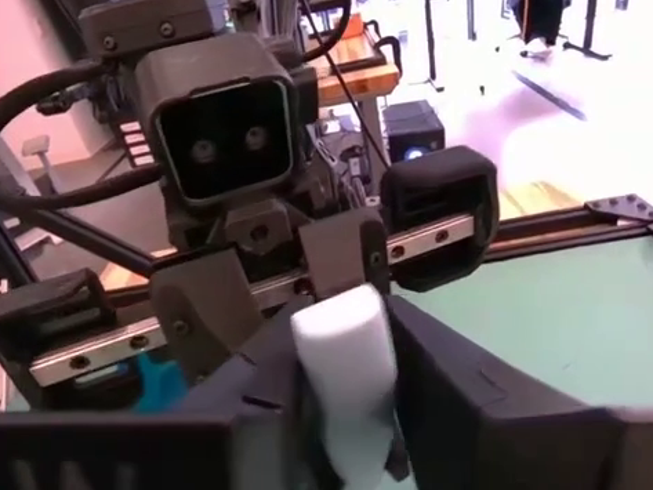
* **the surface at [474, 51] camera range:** 443.2 centimeters
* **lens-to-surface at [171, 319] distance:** 13.7 centimeters
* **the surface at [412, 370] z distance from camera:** 8.5 centimeters
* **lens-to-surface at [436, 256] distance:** 20.4 centimeters
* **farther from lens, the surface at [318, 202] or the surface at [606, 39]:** the surface at [606, 39]
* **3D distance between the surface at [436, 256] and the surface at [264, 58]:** 11.1 centimeters
